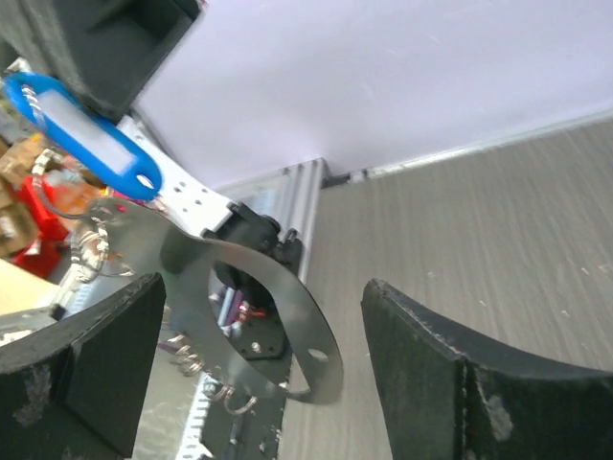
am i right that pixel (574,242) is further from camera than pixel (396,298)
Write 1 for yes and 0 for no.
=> 1
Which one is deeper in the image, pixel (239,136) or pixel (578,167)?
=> As for pixel (578,167) and pixel (239,136), the farther away is pixel (239,136).
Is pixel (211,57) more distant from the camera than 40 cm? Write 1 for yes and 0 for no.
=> 1
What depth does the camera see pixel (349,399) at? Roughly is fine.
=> In this image, the depth of pixel (349,399) is roughly 44 cm.
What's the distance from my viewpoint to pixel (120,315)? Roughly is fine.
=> The camera is separated from pixel (120,315) by 10 cm.
